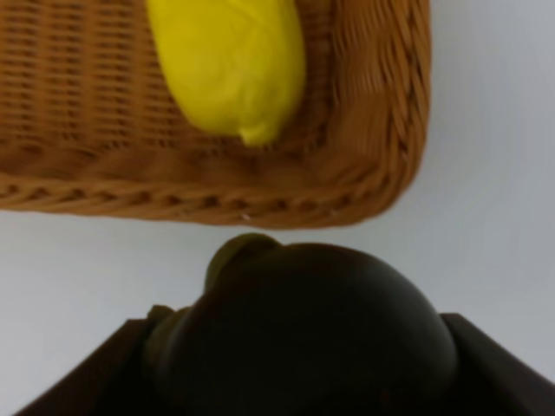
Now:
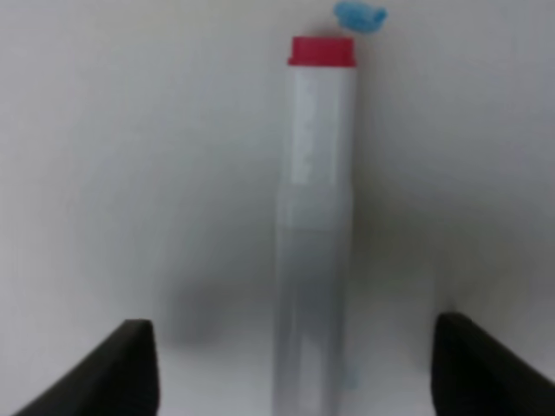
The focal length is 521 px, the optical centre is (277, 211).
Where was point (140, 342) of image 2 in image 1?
on the gripper
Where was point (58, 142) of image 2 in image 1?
out of view
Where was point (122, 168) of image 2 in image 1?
out of view
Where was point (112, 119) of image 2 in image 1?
out of view
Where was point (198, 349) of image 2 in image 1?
out of view
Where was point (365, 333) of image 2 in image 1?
out of view
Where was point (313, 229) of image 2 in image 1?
out of view
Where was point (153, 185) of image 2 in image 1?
out of view
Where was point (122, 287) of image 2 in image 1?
out of view
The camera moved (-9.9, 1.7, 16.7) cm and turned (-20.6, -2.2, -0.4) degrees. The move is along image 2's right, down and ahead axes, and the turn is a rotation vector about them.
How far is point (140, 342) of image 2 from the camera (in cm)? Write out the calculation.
In image 1: it moves with the camera, so can't triangulate
Estimated depth ≈ 10.7 cm
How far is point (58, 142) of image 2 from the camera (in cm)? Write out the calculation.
In image 1: out of view, so can't triangulate
Estimated depth ≈ 12.7 cm
